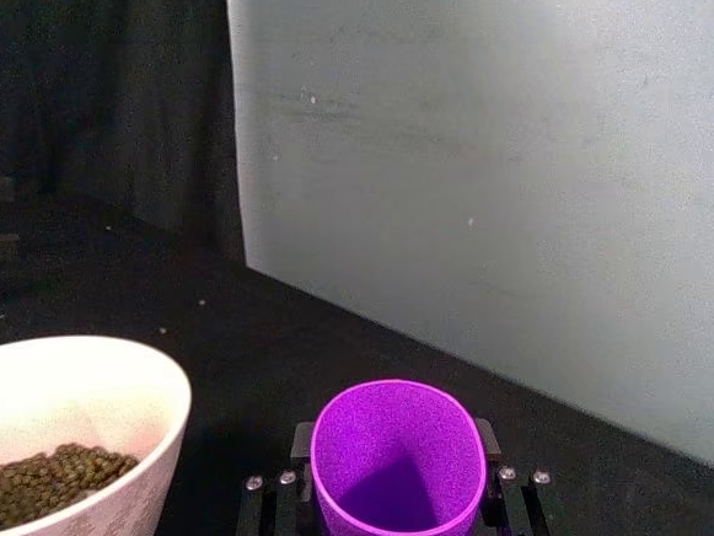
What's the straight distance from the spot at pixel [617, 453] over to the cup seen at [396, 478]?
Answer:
distance from the spot at pixel [617, 453] to the cup seen at [396, 478] is roughly 240 mm
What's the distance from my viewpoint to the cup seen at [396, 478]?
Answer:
The estimated depth of the cup seen at [396, 478] from the camera is 168 mm.
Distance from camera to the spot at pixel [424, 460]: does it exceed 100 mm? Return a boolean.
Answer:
True
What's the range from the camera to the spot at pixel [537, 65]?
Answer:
The distance from the camera to the spot at pixel [537, 65] is 597 mm.
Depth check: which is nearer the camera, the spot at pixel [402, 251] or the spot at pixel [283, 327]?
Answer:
In the depth comparison of the spot at pixel [402, 251] and the spot at pixel [283, 327], the closer one is the spot at pixel [283, 327].
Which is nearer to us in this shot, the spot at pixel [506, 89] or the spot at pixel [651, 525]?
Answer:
Out of the spot at pixel [506, 89] and the spot at pixel [651, 525], closest to the camera is the spot at pixel [651, 525].
